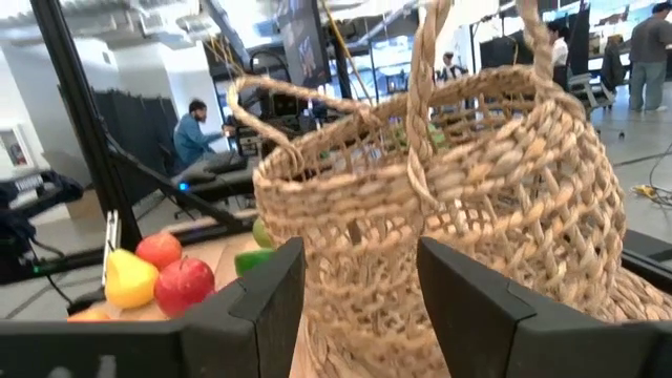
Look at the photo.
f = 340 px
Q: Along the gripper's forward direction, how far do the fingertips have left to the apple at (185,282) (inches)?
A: ~11.0 in
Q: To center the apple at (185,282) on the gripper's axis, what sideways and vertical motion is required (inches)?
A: 8.2 in left; 8.4 in down
